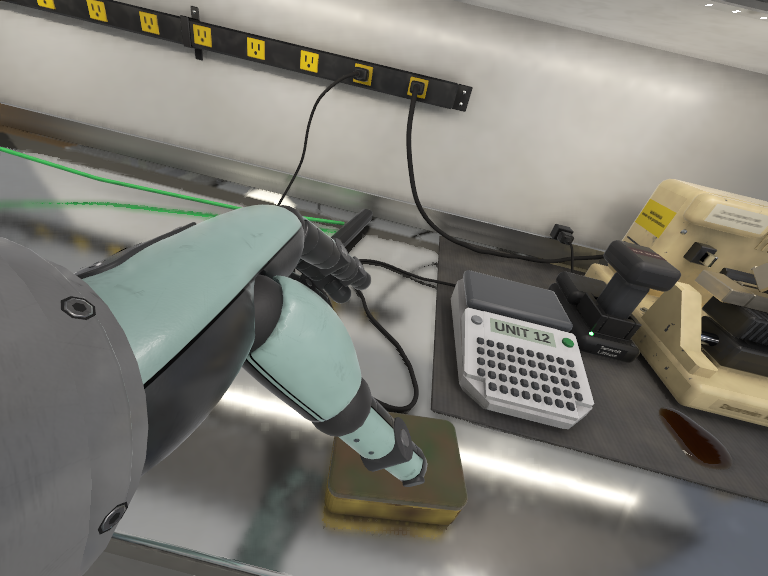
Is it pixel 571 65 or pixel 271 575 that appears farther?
pixel 571 65

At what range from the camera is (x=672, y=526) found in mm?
264

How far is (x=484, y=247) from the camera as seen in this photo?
663mm

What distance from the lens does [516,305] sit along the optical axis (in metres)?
0.393

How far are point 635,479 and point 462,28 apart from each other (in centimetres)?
62.9

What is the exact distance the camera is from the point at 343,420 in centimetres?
10.5

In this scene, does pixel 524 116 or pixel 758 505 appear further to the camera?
pixel 524 116

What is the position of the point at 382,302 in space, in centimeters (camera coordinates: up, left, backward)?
(-2.0, 0.2, -44.0)

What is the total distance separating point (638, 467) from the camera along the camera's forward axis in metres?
0.304

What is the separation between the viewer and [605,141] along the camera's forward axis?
56.5 centimetres

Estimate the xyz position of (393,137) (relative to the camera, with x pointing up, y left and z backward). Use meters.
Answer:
(0.281, -0.018, -0.610)

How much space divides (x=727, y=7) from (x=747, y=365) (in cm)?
37.1

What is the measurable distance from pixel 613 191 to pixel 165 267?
73.5 cm

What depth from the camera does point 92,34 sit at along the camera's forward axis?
591 mm

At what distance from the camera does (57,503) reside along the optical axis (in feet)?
0.116

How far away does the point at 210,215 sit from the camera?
548mm

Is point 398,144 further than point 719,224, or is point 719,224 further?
point 398,144

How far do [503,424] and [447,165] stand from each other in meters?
0.479

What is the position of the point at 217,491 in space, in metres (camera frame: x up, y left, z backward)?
(-0.138, 0.113, -0.222)

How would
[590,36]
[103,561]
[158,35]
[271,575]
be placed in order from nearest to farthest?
[271,575]
[103,561]
[590,36]
[158,35]

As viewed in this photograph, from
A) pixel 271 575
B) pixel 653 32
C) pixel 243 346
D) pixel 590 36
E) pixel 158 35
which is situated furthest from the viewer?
pixel 158 35

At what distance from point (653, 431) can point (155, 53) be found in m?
0.938

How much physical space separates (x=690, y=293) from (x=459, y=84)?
45.6 centimetres
